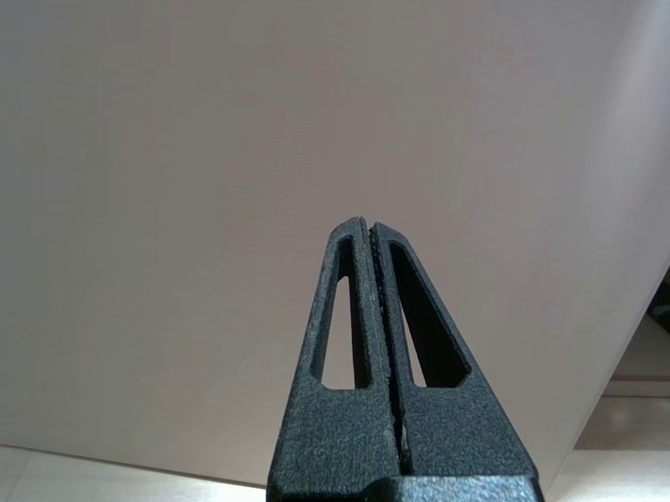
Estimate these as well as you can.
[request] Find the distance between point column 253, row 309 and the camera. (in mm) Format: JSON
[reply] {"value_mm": 655}
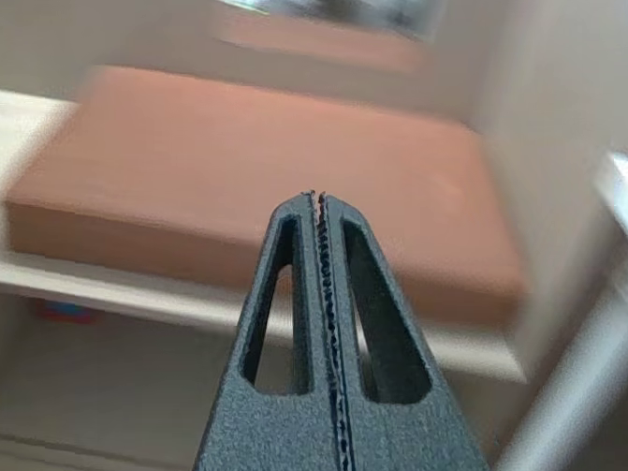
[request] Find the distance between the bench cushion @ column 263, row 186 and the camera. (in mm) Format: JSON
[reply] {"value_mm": 850}
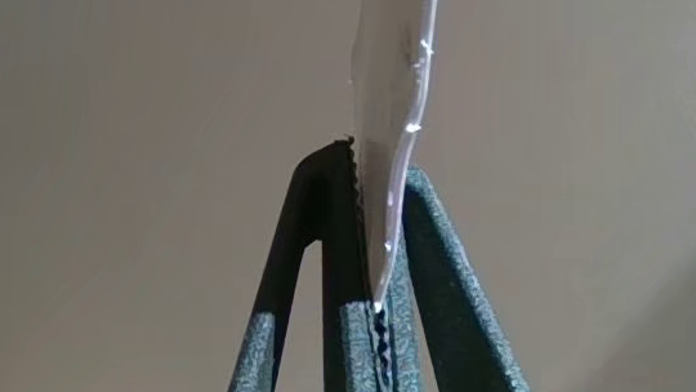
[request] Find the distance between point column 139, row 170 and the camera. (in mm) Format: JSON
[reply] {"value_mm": 645}
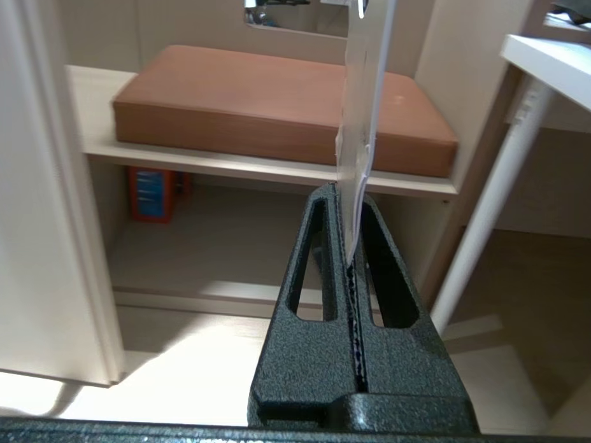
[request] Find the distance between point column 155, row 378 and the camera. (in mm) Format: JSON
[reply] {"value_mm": 892}
